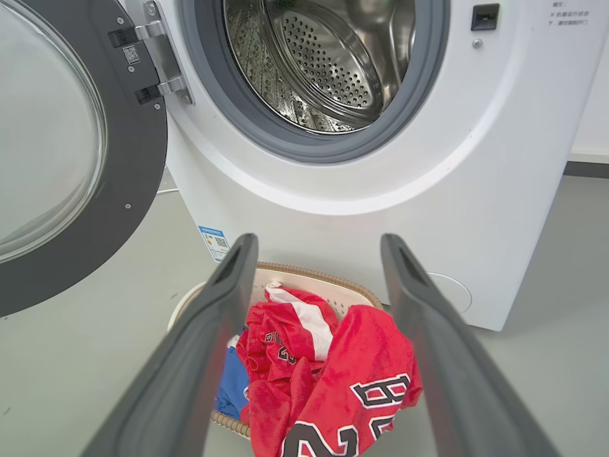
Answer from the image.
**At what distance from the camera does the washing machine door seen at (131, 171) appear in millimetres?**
475 millimeters

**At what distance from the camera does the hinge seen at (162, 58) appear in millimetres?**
447 millimeters

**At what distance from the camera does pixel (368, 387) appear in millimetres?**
322 millimeters

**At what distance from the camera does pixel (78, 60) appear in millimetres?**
381 millimeters

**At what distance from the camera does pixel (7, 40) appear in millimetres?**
335 millimeters

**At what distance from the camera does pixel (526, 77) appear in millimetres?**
276 millimeters

